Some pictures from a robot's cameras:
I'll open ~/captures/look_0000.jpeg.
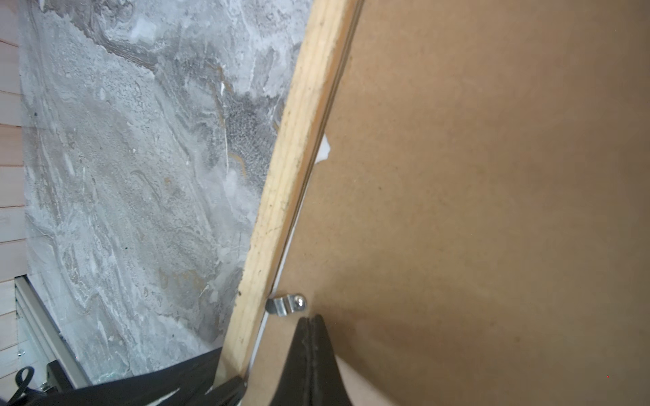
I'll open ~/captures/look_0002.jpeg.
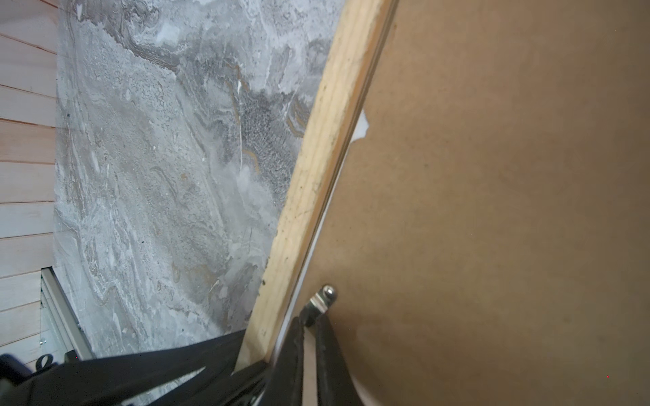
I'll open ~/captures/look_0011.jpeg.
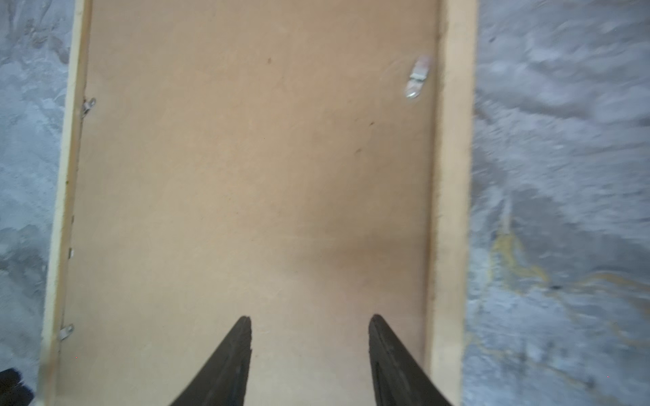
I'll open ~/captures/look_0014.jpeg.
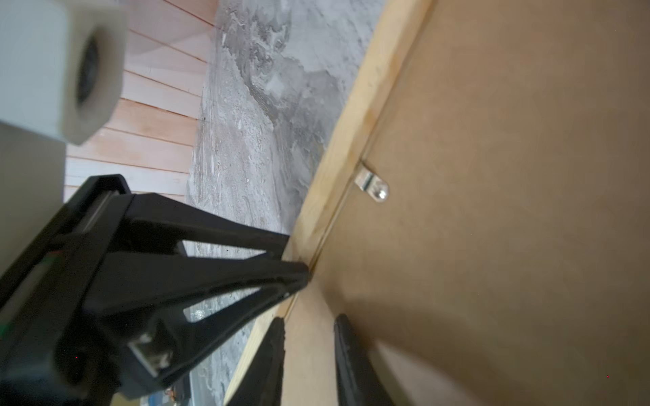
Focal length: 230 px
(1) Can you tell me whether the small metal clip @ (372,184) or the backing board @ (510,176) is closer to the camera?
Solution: the backing board
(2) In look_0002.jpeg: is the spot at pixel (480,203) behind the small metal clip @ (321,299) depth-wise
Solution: no
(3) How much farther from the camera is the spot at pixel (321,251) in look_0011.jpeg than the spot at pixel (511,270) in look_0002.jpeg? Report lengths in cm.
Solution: 8.2 cm
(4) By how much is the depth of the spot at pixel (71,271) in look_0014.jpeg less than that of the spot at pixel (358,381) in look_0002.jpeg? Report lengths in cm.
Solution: 2.4 cm
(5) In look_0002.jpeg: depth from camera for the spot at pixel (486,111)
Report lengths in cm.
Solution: about 7.2 cm
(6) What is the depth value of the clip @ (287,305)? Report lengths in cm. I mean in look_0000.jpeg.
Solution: about 10.4 cm
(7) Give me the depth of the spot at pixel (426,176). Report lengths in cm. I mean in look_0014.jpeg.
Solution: about 7.2 cm
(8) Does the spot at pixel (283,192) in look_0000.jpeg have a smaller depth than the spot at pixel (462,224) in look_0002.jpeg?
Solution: no
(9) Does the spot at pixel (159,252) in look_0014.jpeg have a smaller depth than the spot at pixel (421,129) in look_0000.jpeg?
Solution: no
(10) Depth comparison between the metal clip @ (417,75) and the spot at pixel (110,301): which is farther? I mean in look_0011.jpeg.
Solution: the spot at pixel (110,301)
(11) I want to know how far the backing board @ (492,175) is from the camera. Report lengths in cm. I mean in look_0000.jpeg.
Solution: about 6.8 cm
